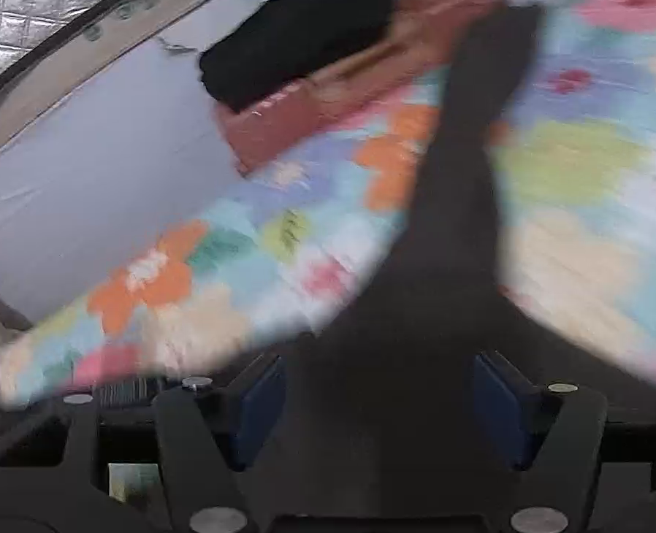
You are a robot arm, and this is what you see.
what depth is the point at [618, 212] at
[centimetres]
Approximately 35.8 centimetres.
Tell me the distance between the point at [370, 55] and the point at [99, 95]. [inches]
Best guess: 19.5 inches.
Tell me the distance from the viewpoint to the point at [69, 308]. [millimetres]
Its depth is about 653 millimetres.
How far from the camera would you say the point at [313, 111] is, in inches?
The point at [313, 111] sits about 27.6 inches away.
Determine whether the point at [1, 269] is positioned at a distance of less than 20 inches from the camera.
no
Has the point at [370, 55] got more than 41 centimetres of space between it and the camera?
yes
